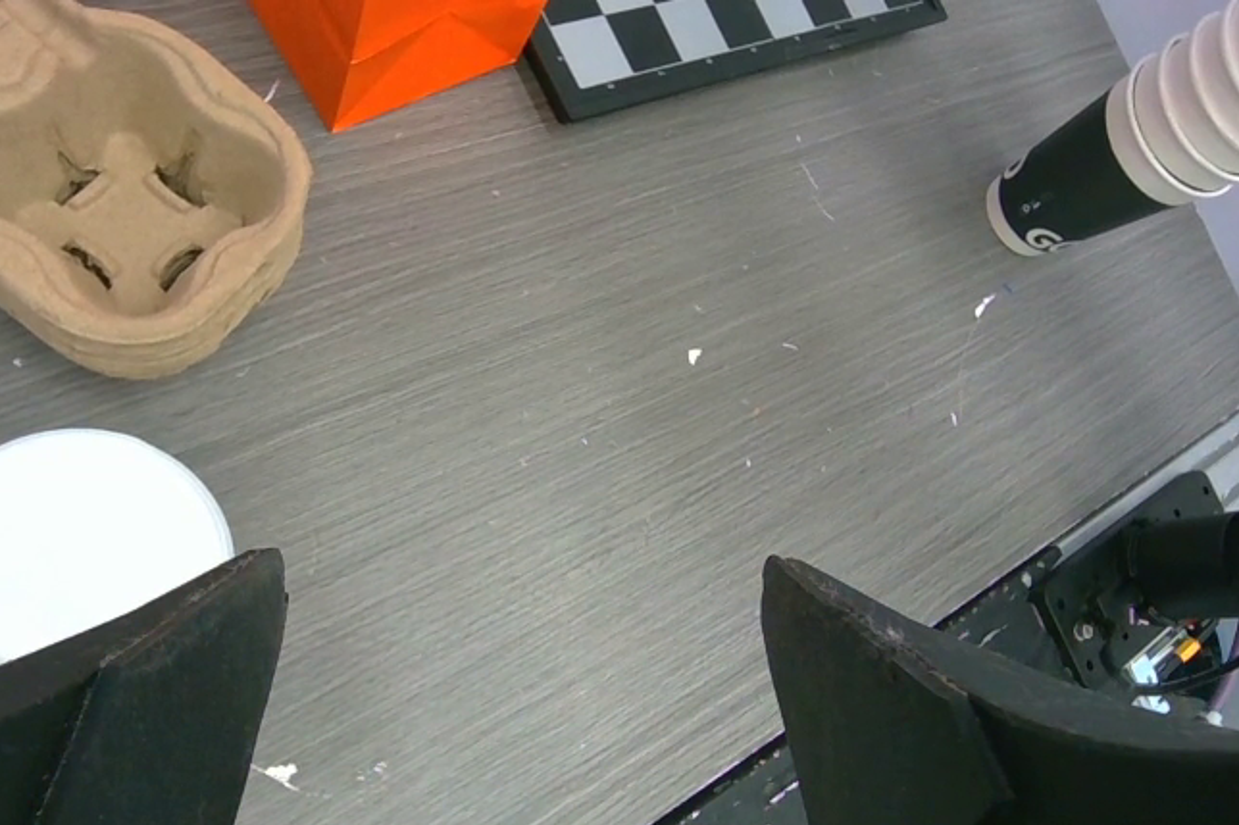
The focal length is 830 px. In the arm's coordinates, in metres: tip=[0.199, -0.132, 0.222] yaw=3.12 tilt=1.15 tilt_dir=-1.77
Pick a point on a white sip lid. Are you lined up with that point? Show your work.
White sip lid: at (74, 527)
Spot straight below the gripper: (332, 628)
Gap right in the picture ≈ -0.091 m
Gap up in the picture ≈ 0.025 m
Picture right, in the arm's axes = (cos(yaw), sin(yaw)) = (cos(3.12), sin(3.12)) = (-1.000, 0.022)
Picture up, in the arm's axes = (-sin(yaw), cos(yaw)) = (-0.022, -1.000)
Move = gap right * picture right + gap up * picture up = -0.091 * (-1.000, 0.022) + 0.025 * (-0.022, -1.000) = (0.090, -0.027) m
New position = tip + move = (0.199, -0.132) + (0.090, -0.027) = (0.289, -0.159) m
Length of the move = sqrt(0.090^2 + (-0.027)^2) = 0.094 m
Lined up (within 0.02 m)? 0.094 >= 0.02, so no
